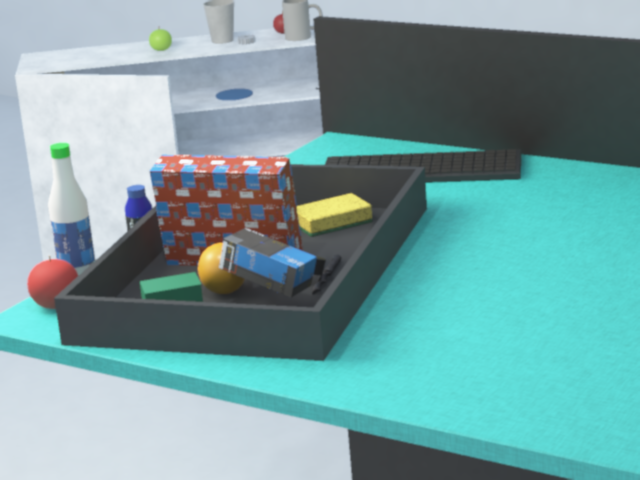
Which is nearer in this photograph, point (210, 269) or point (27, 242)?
point (210, 269)

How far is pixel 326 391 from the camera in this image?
7.239 ft

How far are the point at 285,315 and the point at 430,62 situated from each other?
3.100 ft

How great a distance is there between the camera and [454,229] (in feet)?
8.932

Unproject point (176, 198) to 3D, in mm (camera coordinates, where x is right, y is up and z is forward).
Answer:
(-224, 65, 2601)

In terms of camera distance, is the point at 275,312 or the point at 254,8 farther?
the point at 254,8

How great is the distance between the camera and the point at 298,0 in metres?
4.565

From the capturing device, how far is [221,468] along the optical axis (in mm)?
3903

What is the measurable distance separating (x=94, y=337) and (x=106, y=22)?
14.202ft

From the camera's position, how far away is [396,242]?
2.639 meters

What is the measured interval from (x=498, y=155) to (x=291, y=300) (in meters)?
0.670

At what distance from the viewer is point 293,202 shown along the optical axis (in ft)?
8.512

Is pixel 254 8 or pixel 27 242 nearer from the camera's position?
pixel 27 242

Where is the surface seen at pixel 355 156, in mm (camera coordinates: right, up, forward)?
(65, 154, 3062)

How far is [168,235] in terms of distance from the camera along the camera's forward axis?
264.1cm

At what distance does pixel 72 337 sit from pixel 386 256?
508 millimetres

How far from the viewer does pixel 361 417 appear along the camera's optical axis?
2145 millimetres
